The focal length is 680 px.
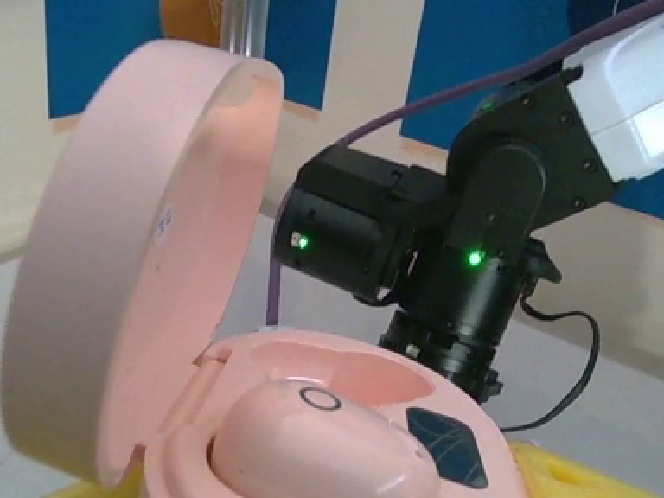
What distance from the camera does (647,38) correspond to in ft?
0.863

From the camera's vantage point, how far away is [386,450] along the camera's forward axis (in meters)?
0.061

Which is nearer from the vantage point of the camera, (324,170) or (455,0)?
(324,170)

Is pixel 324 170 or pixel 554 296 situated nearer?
pixel 324 170

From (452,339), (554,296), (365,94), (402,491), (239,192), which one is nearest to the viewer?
(402,491)

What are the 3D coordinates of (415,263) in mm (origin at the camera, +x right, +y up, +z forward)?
(43, -7, 352)

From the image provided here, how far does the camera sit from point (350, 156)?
0.352m

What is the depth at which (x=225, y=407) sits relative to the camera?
0.073 meters

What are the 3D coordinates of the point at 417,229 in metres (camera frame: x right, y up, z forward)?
(0.042, 0.010, 0.333)

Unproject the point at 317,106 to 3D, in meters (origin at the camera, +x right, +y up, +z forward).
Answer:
(-0.018, 0.180, 0.854)

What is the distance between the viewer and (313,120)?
0.863 m

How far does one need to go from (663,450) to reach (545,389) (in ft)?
0.337

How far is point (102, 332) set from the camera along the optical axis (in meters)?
0.048

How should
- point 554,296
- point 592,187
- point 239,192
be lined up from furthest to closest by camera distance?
point 554,296 → point 592,187 → point 239,192

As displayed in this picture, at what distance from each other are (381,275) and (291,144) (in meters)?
0.578

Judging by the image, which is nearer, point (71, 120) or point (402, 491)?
point (402, 491)

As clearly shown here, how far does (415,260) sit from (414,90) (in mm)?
464

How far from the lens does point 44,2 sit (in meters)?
0.633

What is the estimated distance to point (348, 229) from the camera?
337 mm

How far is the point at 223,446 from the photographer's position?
62 millimetres

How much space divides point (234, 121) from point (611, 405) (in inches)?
23.39

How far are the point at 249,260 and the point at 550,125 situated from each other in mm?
498

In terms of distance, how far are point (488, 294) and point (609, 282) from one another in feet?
1.456
